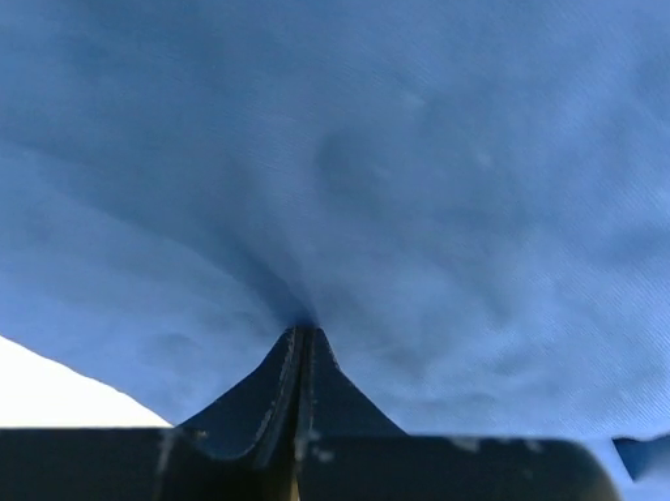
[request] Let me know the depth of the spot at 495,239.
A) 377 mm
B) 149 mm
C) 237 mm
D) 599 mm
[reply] B
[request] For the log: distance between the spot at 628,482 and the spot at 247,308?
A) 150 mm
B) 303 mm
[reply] B
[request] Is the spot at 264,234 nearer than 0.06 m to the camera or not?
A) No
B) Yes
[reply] A
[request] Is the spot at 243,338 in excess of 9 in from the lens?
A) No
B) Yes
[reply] A
